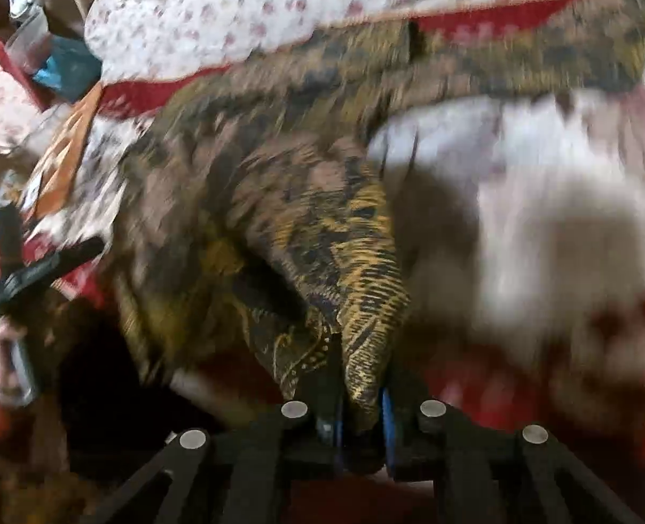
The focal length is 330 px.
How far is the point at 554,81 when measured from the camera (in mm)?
185

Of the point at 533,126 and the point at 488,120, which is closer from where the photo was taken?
the point at 533,126

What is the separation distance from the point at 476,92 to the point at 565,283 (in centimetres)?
17.7

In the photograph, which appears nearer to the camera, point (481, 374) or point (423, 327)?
point (481, 374)

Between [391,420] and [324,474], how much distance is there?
2.2cm

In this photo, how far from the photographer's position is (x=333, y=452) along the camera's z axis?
0.229 ft

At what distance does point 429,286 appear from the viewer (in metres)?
0.18

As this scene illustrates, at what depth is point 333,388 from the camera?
88 millimetres

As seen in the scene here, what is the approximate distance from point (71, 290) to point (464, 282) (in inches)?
25.44

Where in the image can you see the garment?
(256, 214)

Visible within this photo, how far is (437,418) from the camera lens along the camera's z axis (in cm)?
7.2

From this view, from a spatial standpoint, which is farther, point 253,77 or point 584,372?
point 253,77

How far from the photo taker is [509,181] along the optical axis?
178 millimetres

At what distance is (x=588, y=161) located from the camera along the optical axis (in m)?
0.15

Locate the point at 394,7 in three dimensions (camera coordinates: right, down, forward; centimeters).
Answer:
(9.5, -37.2, 36.6)

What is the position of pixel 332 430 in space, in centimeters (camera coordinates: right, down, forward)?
(0.2, 4.1, 7.4)

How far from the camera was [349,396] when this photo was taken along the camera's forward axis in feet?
0.30

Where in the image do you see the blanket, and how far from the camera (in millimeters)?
(619, 214), 125 millimeters

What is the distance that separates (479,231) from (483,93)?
133 millimetres
